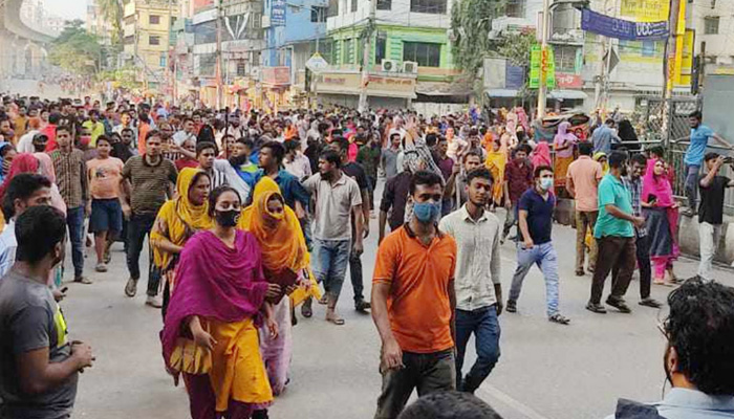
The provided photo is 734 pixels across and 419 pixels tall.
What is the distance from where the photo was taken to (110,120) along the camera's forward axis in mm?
22078

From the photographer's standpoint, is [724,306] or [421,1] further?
[421,1]

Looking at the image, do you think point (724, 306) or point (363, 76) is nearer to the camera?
point (724, 306)

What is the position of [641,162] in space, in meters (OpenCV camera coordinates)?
(2.97, -0.50, 9.67)

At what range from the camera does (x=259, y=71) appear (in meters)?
64.8

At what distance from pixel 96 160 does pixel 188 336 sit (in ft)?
21.9

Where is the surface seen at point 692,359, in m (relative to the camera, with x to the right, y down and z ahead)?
(0.82, 0.38, 2.24)

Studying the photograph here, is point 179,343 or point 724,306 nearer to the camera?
point 724,306

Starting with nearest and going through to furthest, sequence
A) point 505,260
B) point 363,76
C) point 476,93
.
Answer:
point 505,260 < point 363,76 < point 476,93

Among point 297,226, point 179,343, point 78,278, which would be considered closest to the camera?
point 179,343

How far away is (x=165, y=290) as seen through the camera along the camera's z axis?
6816mm

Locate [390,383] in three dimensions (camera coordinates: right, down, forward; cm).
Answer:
(12, 90, 462)

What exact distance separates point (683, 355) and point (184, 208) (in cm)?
497

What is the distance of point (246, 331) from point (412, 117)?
17.9 meters

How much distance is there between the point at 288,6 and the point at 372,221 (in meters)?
44.2

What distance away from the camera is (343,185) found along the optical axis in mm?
8531

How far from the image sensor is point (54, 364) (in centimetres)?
329

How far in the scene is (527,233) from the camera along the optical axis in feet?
28.6

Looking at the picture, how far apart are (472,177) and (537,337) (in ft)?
9.54

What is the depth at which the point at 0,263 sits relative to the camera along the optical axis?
13.5 feet

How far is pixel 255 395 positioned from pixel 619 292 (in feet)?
18.4

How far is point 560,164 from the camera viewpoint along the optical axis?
16.6 meters

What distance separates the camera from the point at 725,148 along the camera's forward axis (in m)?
13.3
